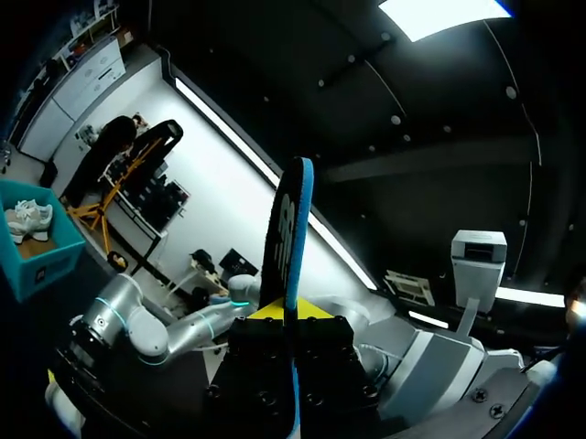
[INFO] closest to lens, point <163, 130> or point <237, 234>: Point <163, 130>
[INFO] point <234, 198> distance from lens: 3.0m
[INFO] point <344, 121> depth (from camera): 2.3m
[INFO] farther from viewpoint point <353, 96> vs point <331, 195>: Point <331, 195>
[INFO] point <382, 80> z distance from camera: 1.4m
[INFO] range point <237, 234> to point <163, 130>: 2.0m
